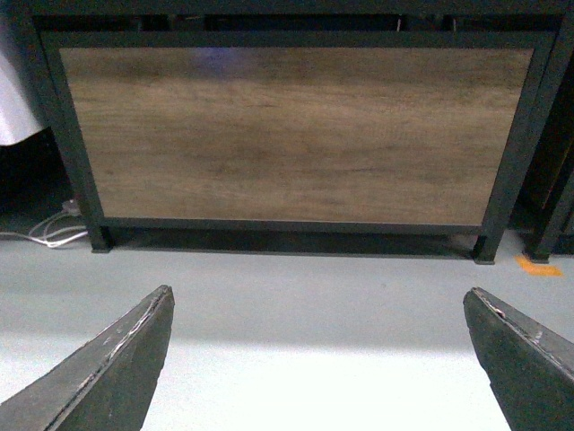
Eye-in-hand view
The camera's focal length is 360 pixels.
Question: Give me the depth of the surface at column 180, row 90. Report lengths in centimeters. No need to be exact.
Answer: 72 cm

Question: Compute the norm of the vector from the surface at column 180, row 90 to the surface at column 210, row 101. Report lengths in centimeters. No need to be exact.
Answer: 6 cm

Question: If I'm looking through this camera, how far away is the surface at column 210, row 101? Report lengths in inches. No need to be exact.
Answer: 29 in

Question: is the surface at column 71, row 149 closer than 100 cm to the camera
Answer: yes

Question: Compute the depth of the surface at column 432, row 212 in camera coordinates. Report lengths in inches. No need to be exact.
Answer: 34 in

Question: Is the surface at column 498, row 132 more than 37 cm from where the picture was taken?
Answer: yes

